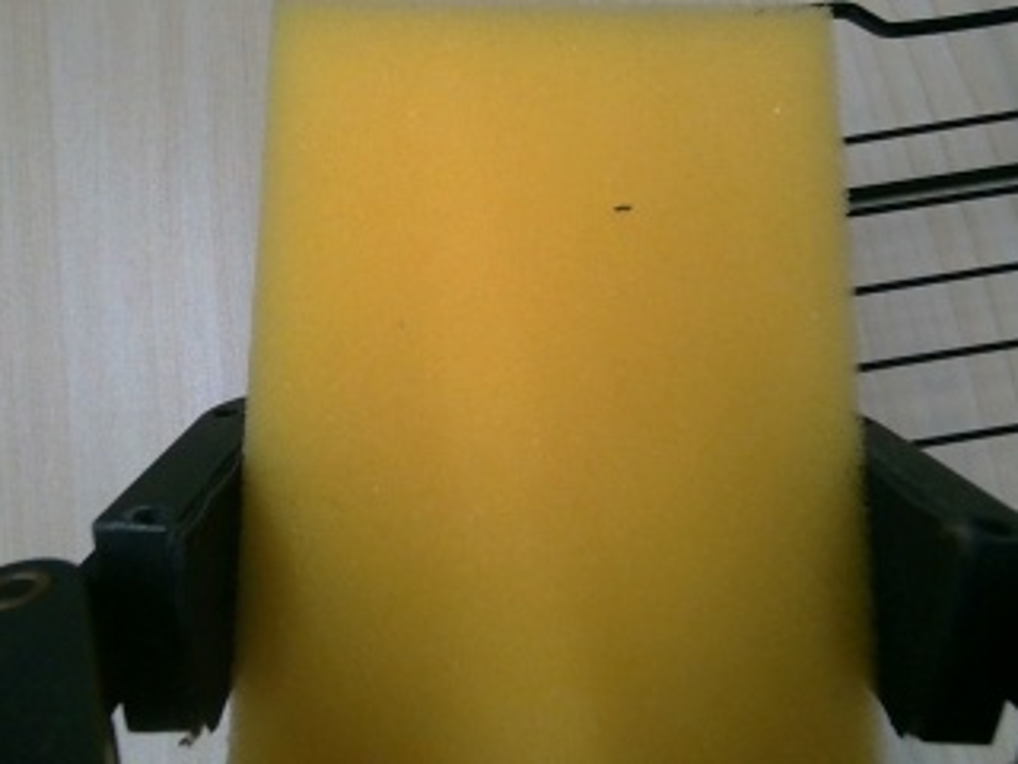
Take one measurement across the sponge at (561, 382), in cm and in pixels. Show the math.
Real span: about 6.7 cm
Endpoints: (252, 382), (850, 382)
Apparent span = 850 - 252 = 598 px
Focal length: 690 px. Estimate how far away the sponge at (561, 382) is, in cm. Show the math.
Distance from the camera = focal length * real span / apparent span = 690 * 6.7 / 598 = 7.7 cm
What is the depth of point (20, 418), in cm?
18.1
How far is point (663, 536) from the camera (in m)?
0.072
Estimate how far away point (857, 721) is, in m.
0.072
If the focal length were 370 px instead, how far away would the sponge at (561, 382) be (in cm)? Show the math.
Distance from the camera = focal length * real span / apparent span = 370 * 6.7 / 598 = 4.1 cm
